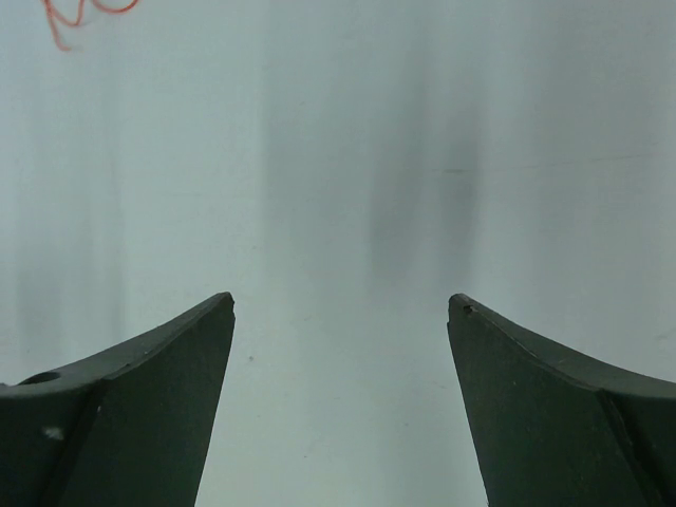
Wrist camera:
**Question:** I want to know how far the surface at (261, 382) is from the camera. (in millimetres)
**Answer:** 322mm

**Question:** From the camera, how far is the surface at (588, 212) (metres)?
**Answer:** 0.239m

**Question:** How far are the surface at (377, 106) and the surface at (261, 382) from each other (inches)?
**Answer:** 8.7in

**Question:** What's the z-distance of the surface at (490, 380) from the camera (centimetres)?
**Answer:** 10.7cm

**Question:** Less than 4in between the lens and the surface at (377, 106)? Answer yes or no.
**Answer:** No

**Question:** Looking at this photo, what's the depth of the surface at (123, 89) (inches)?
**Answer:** 13.5in

